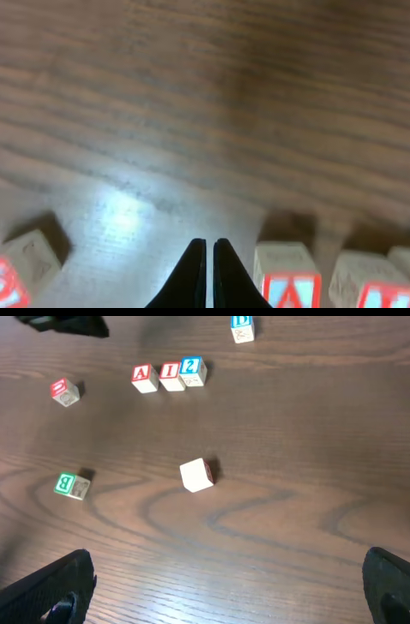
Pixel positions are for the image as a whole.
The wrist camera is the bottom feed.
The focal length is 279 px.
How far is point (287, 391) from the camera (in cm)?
37.8
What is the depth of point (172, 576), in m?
0.34
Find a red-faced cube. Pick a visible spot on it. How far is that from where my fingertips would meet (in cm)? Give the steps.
Where the fingertips would meet: at (223, 570), depth ≈ 9.5 cm
Red-faced cube: at (63, 391), depth ≈ 45.3 cm
Forward = object depth - fingertip depth = 45.3 - 9.5 = 35.8 cm
Right of the fingertips ≈ -26.2 cm
Down from the fingertips ≈ -16.1 cm
Distance = √(forward² + right² + down²) = √(35.8² + (-26.2)² + (-16.1)²) = 47.2 cm
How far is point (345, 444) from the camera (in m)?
0.33
